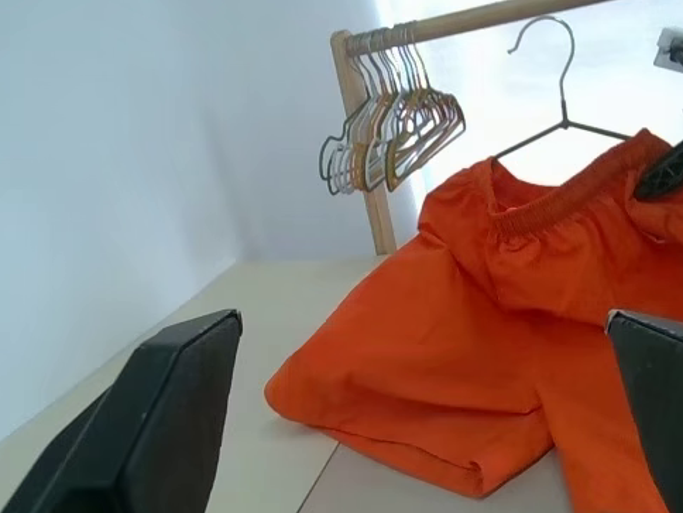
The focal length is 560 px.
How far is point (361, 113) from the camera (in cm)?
78.2
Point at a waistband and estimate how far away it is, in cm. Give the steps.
Location: (635, 154)
Opposite edges: (489, 199), (642, 171)
Apparent span = sqrt((642 - 489)^2 + (199 - 171)^2) = 156 px
Real span: about 11.9 cm
Depth = focal length * real span / apparent span = 560 * 11.9 / 156 = 42.7 cm
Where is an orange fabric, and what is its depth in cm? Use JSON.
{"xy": [463, 362], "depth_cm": 45.0}
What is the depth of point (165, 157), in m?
0.824
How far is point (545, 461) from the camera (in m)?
0.396
